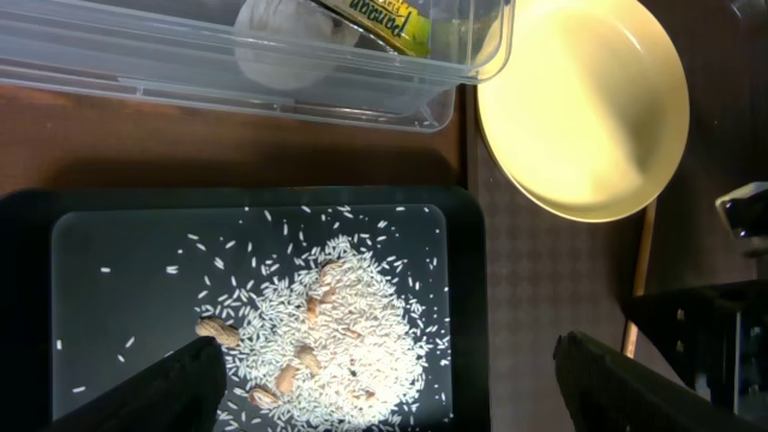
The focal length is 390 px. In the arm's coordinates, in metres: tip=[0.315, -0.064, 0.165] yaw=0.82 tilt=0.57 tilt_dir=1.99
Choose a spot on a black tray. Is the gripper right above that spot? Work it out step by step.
Black tray: pixel (33, 210)
Going straight down, the gripper lands at: (322, 282)
Error right in the image: about -0.158 m
Error up in the image: about 0.042 m
Image right, in the arm's axes = (cos(yaw), sin(yaw)) = (cos(0.82), sin(0.82)) = (0.682, 0.731)
Image up, in the arm's axes = (-sin(yaw), cos(yaw)) = (-0.731, 0.682)
Move = error right * image right + error up * image up = -0.158 * (0.682, 0.731) + 0.042 * (-0.731, 0.682) = (-0.138, -0.087) m
Target = tip + move = (0.315, -0.064) + (-0.138, -0.087) = (0.177, -0.151) m
Length of the move = sqrt((-0.138)^2 + (-0.087)^2) = 0.163 m
Lined up (within 0.02 m)? 0.163 >= 0.02, so no
